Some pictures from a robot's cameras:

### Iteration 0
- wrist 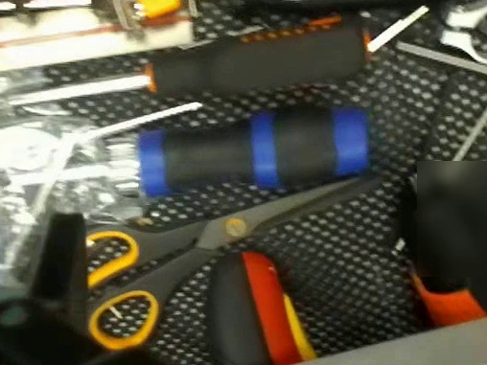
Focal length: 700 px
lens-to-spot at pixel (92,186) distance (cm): 38.8

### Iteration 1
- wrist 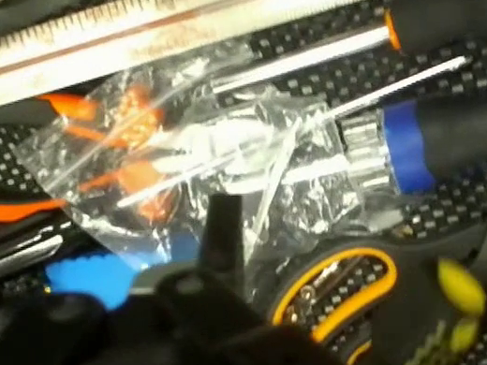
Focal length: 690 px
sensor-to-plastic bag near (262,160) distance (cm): 31.0
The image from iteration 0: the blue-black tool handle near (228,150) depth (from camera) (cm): 37.2
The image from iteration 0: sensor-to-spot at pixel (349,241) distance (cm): 40.9
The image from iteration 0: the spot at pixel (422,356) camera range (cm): 34.5
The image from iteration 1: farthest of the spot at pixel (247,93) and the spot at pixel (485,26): spot at pixel (247,93)
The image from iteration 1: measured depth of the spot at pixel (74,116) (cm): 33.8
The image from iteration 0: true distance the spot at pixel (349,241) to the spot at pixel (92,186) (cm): 15.0
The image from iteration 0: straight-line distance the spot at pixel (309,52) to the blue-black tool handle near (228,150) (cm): 6.4
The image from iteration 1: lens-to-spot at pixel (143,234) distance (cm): 33.2
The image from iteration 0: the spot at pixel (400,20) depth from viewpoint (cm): 37.5
